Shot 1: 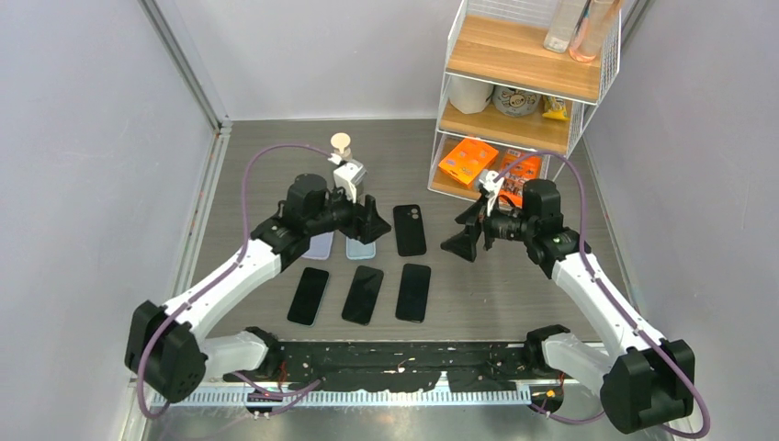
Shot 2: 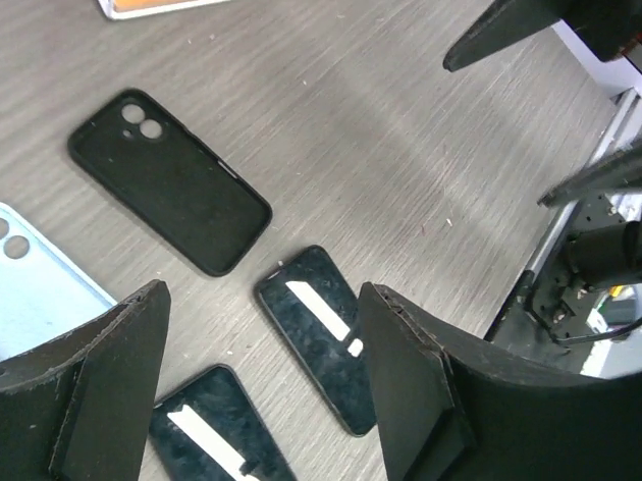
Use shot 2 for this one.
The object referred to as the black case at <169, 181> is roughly 154 millimetres long.
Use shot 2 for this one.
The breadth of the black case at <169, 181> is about 79 millimetres.
